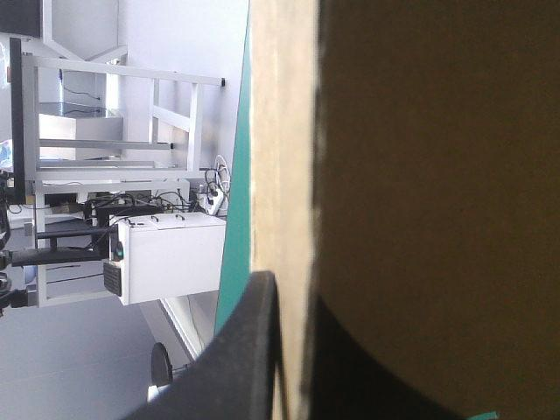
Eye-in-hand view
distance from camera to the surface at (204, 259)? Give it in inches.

approximately 120.4 inches

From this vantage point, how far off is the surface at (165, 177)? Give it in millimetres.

approximately 3243 millimetres

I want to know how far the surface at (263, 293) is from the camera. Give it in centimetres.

approximately 10.1 centimetres

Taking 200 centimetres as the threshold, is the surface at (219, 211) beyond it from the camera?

yes

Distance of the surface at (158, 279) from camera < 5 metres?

yes

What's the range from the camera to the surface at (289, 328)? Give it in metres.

approximately 0.096 metres

